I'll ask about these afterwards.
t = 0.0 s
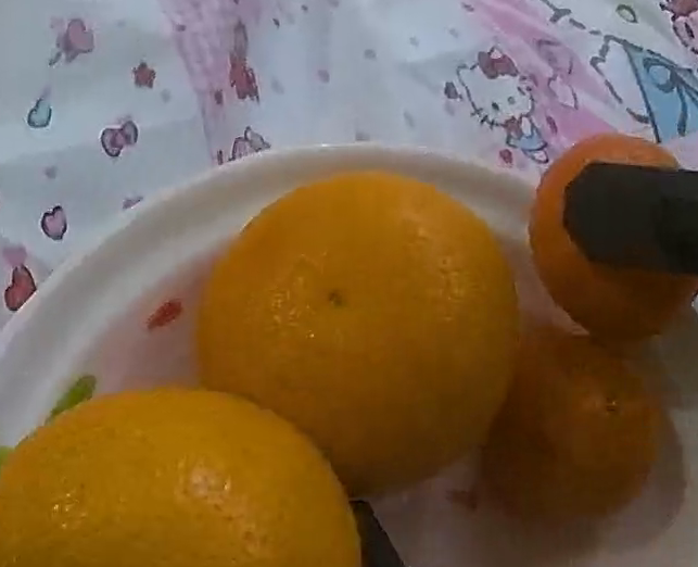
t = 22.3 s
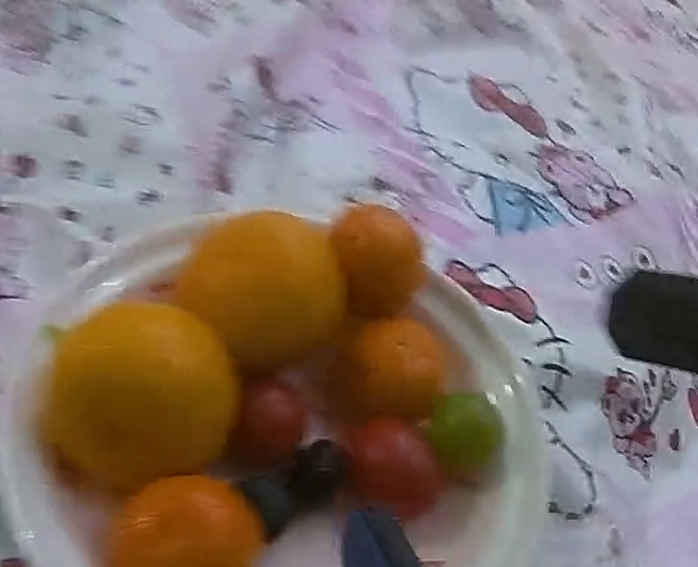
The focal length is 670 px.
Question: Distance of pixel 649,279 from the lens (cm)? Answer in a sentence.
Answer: Seen from the camera, pixel 649,279 lies at a depth of 13.3 cm.

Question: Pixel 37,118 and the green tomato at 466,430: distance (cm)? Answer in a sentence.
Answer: The actual distance between pixel 37,118 and the green tomato at 466,430 is close to 24.4 cm.

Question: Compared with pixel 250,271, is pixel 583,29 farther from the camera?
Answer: yes

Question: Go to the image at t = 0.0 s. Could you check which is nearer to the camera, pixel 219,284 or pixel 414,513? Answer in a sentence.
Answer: When pixel 219,284 and pixel 414,513 are compared by distance to the camera, the closer is pixel 219,284.

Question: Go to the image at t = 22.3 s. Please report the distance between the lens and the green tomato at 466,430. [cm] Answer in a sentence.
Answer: The green tomato at 466,430 lies at roughly 23.5 cm from the camera.

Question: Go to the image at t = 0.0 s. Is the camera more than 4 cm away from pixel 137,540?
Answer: yes

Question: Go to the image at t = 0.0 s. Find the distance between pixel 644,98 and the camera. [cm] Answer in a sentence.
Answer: Along the camera's viewing axis, pixel 644,98 is 21.6 cm out.

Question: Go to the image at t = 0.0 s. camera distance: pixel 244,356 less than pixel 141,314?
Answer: yes

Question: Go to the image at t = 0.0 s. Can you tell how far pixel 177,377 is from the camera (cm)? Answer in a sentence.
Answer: Pixel 177,377 appears at a camera distance of 13.9 cm.

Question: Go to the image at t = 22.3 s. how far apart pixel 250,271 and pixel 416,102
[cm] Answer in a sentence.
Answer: The Euclidean distance from pixel 250,271 to pixel 416,102 measures 21.3 cm.

